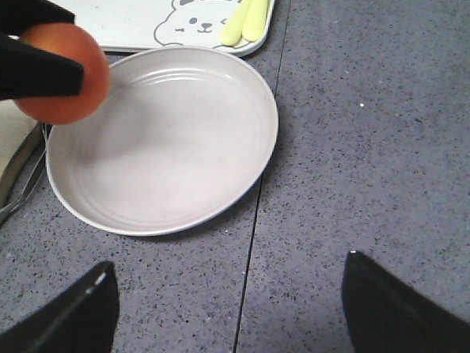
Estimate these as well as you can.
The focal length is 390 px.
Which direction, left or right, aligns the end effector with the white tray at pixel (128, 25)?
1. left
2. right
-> 1. left
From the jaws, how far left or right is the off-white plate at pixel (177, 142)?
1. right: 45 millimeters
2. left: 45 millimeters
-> 2. left: 45 millimeters
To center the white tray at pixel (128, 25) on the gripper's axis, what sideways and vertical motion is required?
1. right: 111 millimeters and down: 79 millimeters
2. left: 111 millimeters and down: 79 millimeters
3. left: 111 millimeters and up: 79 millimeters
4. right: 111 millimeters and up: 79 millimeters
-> 3. left: 111 millimeters and up: 79 millimeters
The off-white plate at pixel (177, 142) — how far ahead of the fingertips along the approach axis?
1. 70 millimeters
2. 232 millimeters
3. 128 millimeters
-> 2. 232 millimeters
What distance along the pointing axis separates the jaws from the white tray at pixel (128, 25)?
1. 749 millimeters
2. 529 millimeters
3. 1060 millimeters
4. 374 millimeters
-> 4. 374 millimeters
